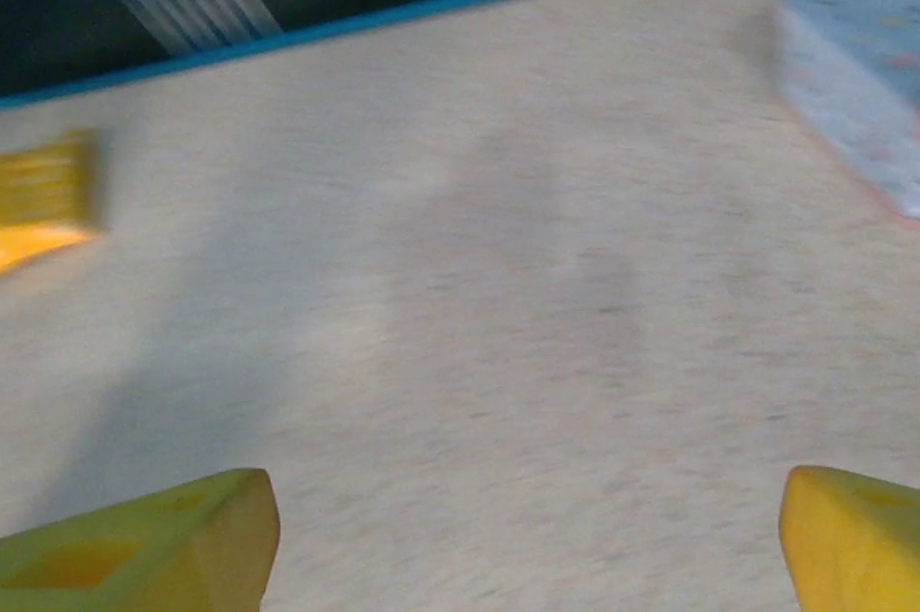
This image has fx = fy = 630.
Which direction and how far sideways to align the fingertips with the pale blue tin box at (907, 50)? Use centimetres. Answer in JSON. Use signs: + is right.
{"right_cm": 17.7}

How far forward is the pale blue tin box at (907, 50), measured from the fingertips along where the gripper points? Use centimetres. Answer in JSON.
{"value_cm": 23.5}

